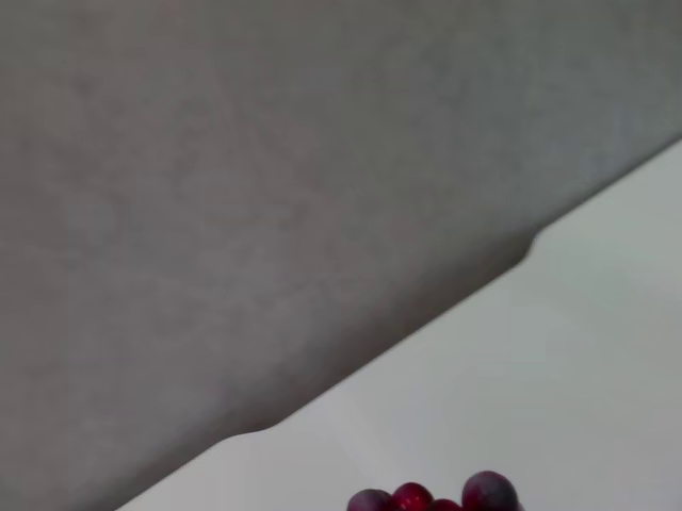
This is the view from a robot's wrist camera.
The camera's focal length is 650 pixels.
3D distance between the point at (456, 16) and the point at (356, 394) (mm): 366
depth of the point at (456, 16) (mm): 601
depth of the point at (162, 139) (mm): 528
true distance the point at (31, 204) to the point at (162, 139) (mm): 111
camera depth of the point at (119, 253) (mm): 552
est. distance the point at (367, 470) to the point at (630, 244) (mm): 353
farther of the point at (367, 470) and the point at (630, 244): point at (630, 244)
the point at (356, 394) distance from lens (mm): 624
